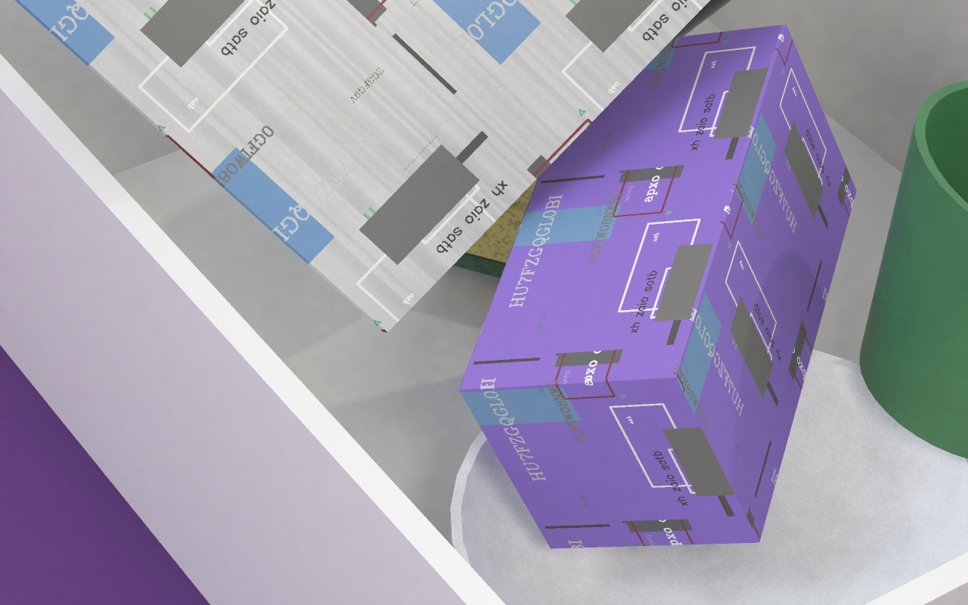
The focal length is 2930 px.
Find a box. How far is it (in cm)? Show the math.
Position in the image: (667, 301)
Endpoints: (586, 546), (729, 31)
Size in pixels = √((729 − 586)² + (546 − 31)²) = 534 px
Real size ≈ 15.4 cm
Depth = focal length × real size ÷ size in pixels = 2930 × 15.4 ÷ 534 = 84.5 cm
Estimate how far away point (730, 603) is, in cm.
83.5
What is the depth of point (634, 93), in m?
0.840
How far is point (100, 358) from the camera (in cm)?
85.0
